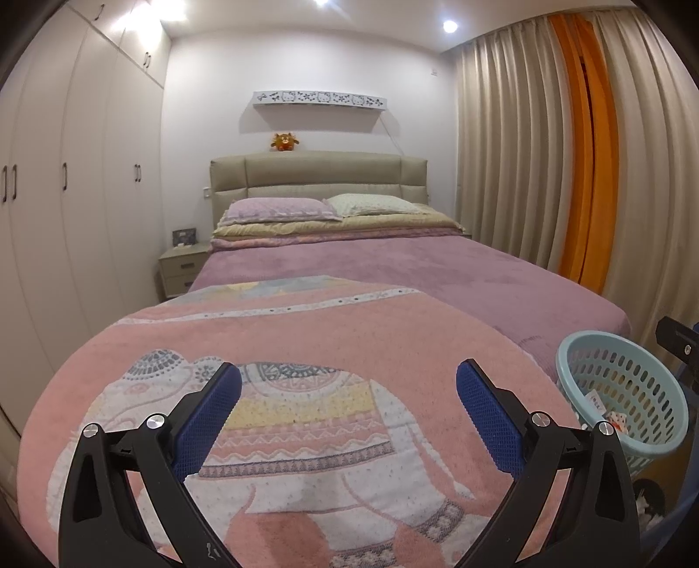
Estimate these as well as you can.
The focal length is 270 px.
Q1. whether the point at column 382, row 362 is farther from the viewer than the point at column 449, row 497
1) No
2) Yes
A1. 2

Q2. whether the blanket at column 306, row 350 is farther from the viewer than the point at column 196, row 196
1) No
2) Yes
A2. 1

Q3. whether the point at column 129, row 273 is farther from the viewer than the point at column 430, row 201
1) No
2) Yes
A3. 1

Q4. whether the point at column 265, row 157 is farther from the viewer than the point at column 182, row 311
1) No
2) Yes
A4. 2

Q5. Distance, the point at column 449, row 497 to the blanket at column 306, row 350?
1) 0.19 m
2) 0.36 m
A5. 1

